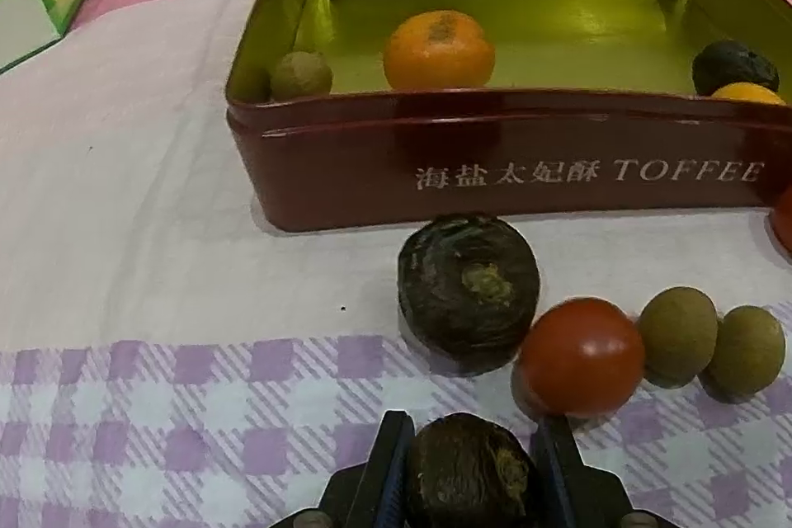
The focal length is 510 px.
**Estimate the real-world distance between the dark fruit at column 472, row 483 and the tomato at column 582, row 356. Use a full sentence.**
The tomato at column 582, row 356 lies at a distance from the dark fruit at column 472, row 483 of about 3.9 cm.

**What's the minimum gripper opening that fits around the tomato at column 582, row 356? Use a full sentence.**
The span of the tomato at column 582, row 356 from edge to edge is 3.1 cm.

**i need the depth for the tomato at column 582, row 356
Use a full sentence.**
The camera sees the tomato at column 582, row 356 at a depth of 11.6 cm.

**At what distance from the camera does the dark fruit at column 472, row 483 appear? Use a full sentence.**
The dark fruit at column 472, row 483 lies at roughly 9.7 cm from the camera.

